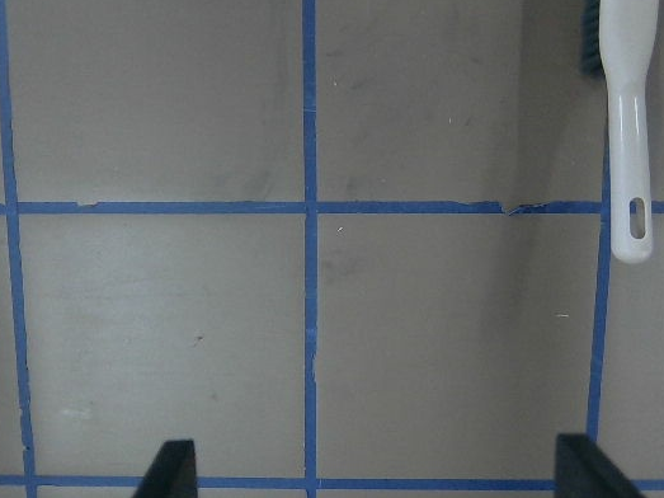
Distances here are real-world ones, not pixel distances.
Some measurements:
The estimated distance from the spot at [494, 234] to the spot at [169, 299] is 27 centimeters.
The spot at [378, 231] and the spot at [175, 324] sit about 19 centimeters from each other.
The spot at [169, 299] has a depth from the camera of 49 centimeters.
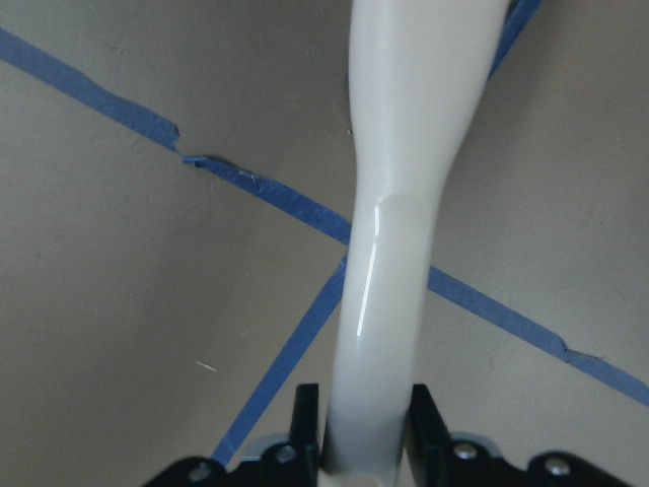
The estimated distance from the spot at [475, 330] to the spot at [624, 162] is 9 centimeters.
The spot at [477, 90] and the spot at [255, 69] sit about 8 centimeters from each other.
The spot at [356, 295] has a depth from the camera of 12 centimeters.
